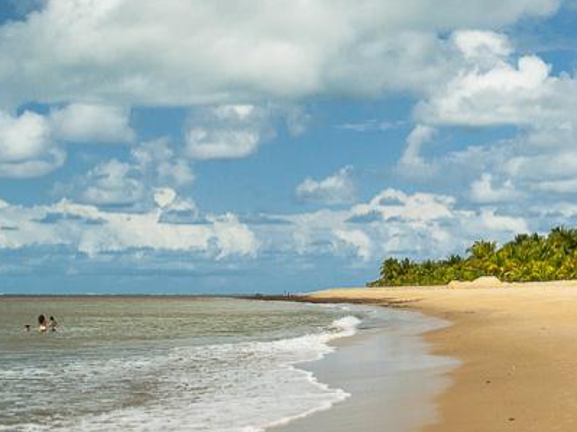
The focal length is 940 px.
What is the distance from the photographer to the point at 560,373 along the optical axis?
1790 centimetres

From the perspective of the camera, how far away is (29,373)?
90.2ft

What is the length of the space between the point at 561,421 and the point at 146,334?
39783 mm

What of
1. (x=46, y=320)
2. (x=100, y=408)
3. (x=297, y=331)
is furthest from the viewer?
(x=46, y=320)

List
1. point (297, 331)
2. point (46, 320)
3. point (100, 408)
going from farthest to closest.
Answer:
point (46, 320) > point (297, 331) > point (100, 408)

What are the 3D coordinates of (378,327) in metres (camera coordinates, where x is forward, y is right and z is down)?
(49.68, 4.80, 5.88)

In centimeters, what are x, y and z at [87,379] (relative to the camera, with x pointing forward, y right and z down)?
(2489, -491, 407)

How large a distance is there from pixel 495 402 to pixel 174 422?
5226 mm

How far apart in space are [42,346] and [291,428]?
29643 millimetres

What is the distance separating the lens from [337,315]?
74.8 meters

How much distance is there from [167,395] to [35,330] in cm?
4179

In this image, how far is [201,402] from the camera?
1854cm

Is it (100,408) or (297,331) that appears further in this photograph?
(297,331)

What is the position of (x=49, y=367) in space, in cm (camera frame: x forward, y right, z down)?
(2944, -687, 444)

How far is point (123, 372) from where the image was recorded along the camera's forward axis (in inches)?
1051

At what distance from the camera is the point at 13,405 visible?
19.5m

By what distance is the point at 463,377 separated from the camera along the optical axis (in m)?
19.9

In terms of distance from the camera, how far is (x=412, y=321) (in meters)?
53.9

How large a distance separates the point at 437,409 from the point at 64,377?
13014 mm

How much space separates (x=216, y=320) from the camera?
73978 mm

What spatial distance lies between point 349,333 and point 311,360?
54.6 feet

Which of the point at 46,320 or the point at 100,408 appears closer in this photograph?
the point at 100,408
